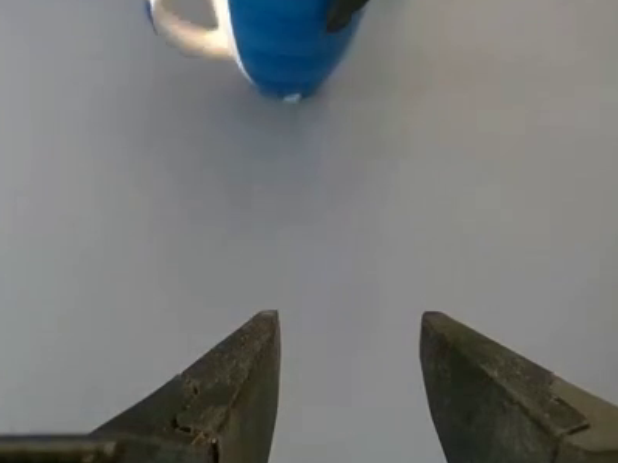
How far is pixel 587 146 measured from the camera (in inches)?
13.20

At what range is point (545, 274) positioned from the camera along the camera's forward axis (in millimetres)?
291

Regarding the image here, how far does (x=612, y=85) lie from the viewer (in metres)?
0.362

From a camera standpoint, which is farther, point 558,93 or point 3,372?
point 558,93

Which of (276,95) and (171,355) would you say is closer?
(171,355)

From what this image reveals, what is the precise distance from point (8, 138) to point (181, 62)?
105mm

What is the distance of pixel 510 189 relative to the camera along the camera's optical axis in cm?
30.9

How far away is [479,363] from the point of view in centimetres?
7.9

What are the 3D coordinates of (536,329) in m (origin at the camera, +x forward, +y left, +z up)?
(0.276, -0.126, -0.054)

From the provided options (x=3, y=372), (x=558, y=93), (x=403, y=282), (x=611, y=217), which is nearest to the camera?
(x=3, y=372)

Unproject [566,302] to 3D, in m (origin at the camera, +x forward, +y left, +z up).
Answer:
(0.286, -0.148, -0.041)

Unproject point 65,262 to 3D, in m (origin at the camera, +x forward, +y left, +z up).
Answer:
(0.243, 0.119, -0.015)

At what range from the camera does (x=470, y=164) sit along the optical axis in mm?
311

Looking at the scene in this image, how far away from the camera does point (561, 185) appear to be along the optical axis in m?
0.318

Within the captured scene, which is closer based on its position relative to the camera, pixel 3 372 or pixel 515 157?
pixel 3 372

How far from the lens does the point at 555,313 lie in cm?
28.2

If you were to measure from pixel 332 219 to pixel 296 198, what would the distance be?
0.023m

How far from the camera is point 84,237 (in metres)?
0.250

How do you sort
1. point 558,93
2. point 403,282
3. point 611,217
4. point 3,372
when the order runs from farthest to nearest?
point 558,93 > point 611,217 > point 403,282 > point 3,372

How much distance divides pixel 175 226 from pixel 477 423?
20.9 cm

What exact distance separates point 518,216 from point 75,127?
0.850ft

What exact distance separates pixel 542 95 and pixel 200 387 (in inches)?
13.66
